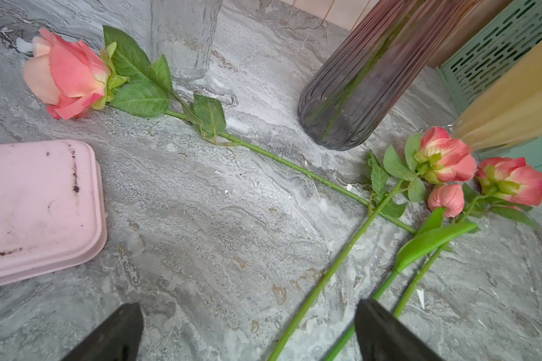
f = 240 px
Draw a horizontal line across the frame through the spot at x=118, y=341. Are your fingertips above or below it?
above
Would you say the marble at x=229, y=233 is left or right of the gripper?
left
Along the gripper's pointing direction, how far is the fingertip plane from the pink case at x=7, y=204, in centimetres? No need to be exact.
around 7 cm
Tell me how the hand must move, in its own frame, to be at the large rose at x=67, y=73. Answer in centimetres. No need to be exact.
left: 15 cm, up: 7 cm, forward: 15 cm
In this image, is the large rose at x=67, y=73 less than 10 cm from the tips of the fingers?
no
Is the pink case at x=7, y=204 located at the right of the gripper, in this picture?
no
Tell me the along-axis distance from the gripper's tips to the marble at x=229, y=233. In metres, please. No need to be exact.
around 0.11 m
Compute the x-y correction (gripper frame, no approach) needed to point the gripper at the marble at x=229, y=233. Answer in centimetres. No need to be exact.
left: 2 cm, down: 6 cm
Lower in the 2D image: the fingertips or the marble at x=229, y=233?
the fingertips
